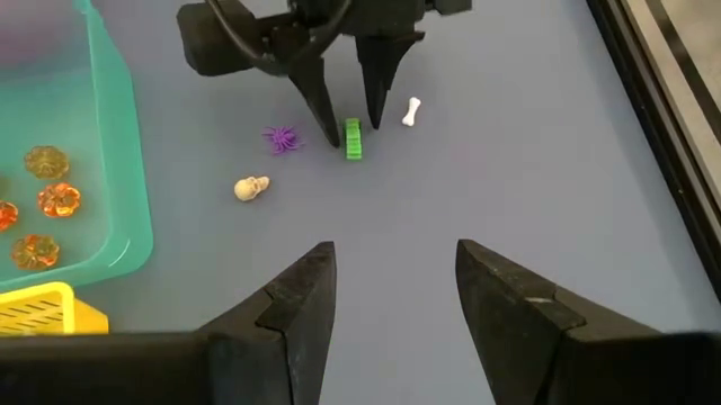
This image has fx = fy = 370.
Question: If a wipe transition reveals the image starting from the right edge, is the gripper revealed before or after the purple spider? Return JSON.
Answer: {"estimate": "before"}

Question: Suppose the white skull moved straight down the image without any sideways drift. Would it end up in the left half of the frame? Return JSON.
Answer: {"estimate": "yes"}

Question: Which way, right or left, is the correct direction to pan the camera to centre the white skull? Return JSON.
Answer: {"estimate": "left"}

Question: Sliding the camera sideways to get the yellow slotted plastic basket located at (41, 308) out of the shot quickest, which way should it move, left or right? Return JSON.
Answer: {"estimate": "right"}

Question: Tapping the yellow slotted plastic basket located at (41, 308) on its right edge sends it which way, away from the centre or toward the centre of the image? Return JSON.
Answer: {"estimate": "away from the centre"}

